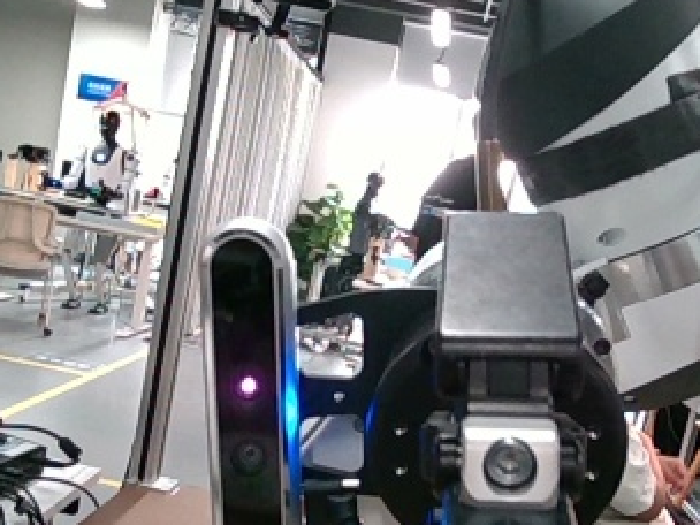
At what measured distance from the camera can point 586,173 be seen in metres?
0.346

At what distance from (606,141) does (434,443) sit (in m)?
0.201

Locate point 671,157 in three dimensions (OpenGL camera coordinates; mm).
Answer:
(121, 39, -339)

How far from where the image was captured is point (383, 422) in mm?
240

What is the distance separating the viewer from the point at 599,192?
0.346 m

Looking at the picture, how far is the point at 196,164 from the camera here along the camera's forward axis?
1.338 meters

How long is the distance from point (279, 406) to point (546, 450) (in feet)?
0.205

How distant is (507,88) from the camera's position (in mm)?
358

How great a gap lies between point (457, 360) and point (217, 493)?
0.204 ft

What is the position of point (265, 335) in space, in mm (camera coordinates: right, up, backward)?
(-18, -16, -190)

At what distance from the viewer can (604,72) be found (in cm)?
34.4

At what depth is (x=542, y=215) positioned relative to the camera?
0.677 feet

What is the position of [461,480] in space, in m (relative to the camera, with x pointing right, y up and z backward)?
(0.020, -0.039, -0.155)

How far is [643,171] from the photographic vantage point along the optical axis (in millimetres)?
341

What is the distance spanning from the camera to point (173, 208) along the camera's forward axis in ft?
4.428
